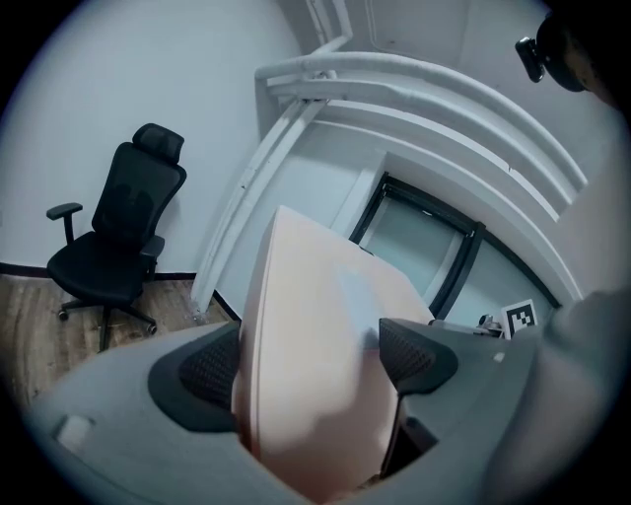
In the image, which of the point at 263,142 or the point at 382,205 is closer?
the point at 263,142

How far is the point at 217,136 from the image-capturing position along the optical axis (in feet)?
2.925

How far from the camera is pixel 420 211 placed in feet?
3.493

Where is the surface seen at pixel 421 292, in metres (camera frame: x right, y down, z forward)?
(0.860, 0.343, 1.048)

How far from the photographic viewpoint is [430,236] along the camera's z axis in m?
1.058

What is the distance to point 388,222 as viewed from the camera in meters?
1.183

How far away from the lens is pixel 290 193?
1.125 metres

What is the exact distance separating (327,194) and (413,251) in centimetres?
82.6

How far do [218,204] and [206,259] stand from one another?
1.786 ft

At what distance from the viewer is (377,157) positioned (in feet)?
2.966

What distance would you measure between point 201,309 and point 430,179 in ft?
6.923

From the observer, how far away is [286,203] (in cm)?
112.6

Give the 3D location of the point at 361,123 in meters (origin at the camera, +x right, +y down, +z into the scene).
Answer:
(0.371, -1.048, 0.981)

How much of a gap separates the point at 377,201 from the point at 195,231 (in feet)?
5.382

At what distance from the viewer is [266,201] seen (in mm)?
1194
